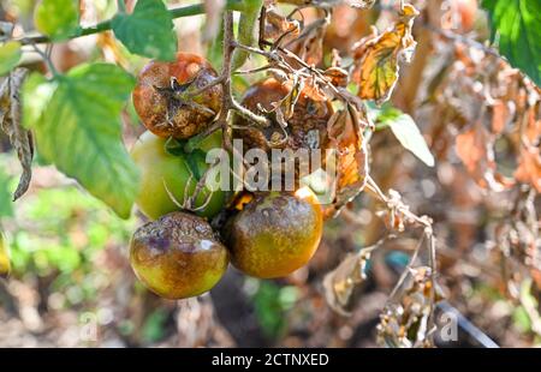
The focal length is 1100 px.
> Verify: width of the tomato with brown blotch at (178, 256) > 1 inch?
yes
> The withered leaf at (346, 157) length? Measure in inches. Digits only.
2.8
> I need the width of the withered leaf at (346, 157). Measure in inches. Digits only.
1.0
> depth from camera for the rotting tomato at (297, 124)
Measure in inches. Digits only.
27.1
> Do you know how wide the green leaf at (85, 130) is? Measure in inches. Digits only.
2.3
